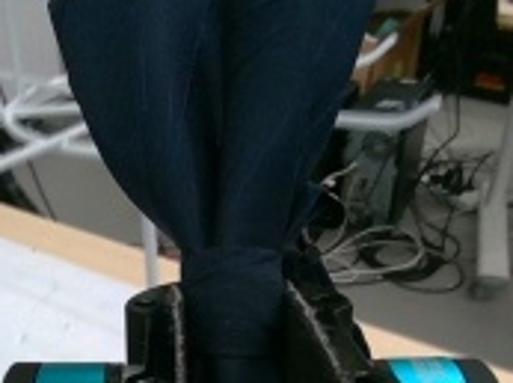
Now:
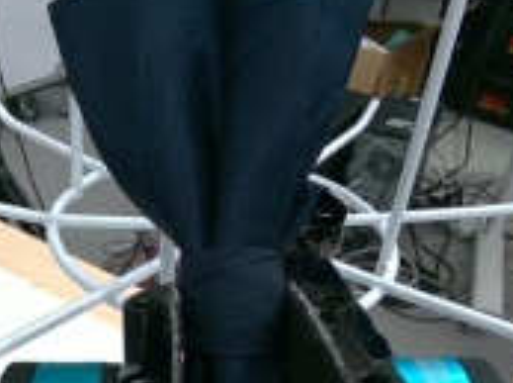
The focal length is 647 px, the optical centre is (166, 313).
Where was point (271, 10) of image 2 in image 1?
moved
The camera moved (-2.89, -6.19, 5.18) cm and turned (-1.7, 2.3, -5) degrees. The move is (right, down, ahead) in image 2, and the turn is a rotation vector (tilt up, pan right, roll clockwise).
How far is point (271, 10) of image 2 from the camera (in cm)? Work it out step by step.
Match in image 1: it moved, so can't triangulate
Depth ≈ 9.4 cm
